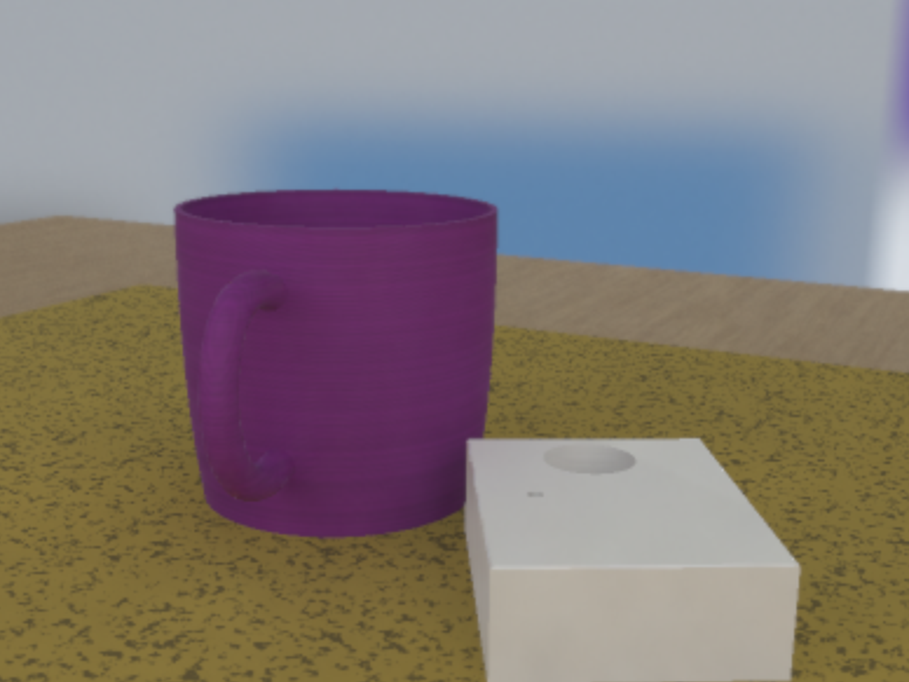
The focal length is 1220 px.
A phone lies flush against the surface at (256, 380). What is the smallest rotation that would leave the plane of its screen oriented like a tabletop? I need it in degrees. 87
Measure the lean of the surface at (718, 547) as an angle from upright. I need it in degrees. 90
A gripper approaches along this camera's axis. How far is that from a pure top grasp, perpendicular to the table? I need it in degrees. 77
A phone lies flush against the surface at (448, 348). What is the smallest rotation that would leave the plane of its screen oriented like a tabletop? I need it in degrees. 88
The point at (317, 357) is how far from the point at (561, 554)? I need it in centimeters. 9.7
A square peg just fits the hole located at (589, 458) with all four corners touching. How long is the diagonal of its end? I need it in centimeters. 2.5
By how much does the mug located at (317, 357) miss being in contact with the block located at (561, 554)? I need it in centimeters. 0.7
